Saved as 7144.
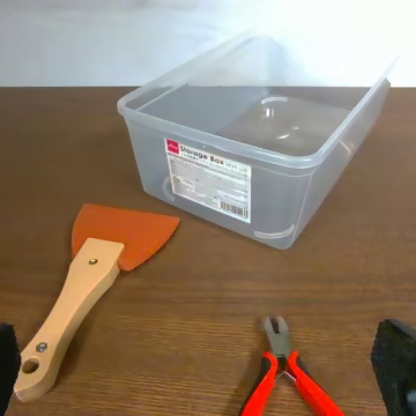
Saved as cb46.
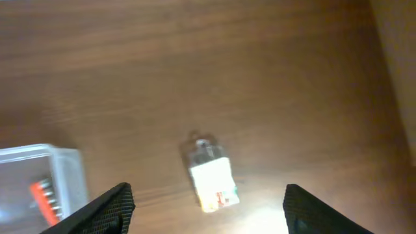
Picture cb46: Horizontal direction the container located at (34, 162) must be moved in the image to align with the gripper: right.
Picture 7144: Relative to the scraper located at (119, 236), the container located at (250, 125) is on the right in the image.
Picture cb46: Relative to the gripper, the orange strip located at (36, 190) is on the left.
